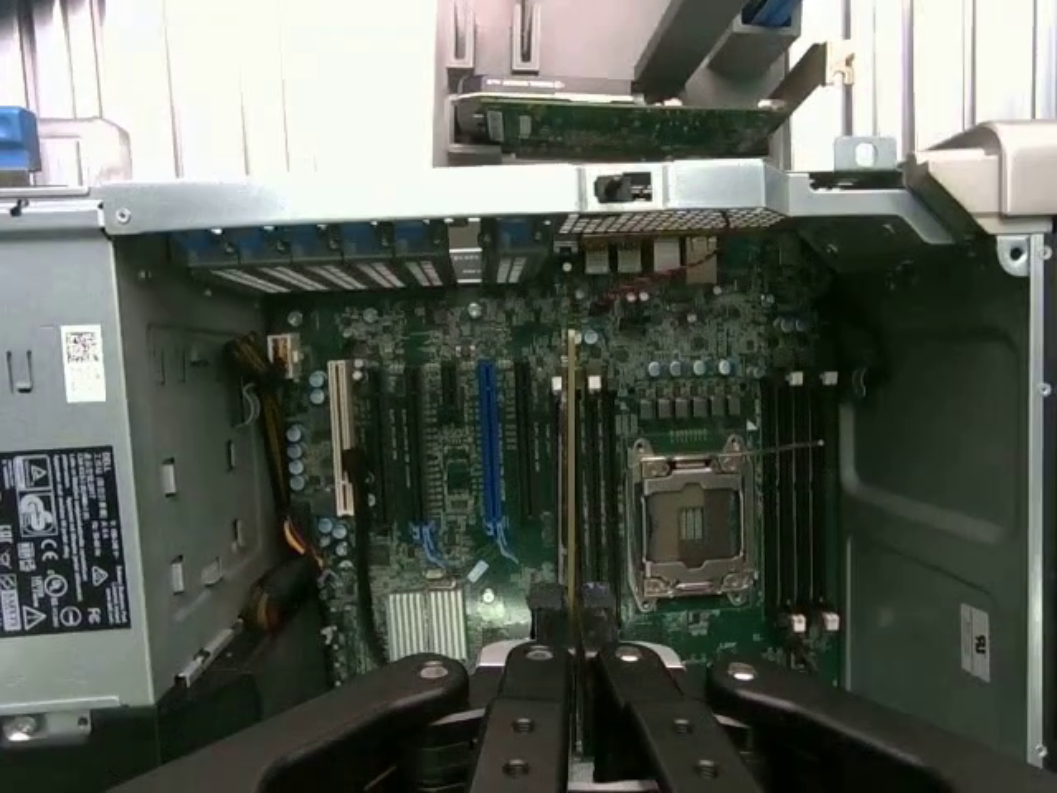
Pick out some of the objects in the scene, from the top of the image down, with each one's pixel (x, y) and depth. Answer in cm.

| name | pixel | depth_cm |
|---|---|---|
| black memory slot | [413, 392] | 36.5 |
| black memory slot | [800, 397] | 37.9 |
| black memory slot | [823, 402] | 38.2 |
| blue expansion slot | [489, 418] | 36.9 |
| green motherboard | [658, 438] | 37.9 |
| black memory slot | [768, 463] | 38.3 |
| black memory slot | [380, 466] | 36.7 |
| black memory slot | [592, 468] | 37.6 |
| black memory slot | [611, 478] | 37.7 |
| black memory slot | [527, 498] | 37.5 |
| black memory slot | [786, 512] | 38.4 |
| silver CPU socket | [694, 512] | 38.0 |

